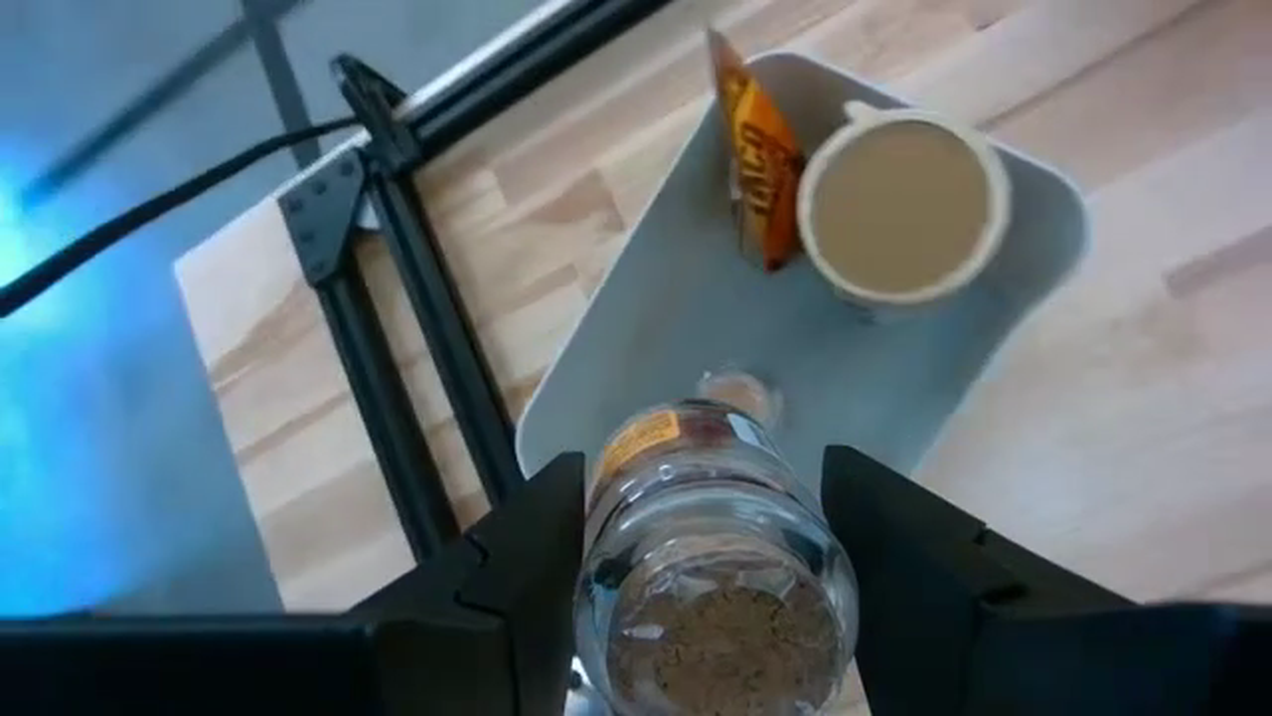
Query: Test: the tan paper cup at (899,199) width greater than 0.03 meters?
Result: yes
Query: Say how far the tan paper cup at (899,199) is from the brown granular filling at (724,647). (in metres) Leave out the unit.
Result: 0.154
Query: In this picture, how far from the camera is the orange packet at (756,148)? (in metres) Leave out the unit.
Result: 0.216
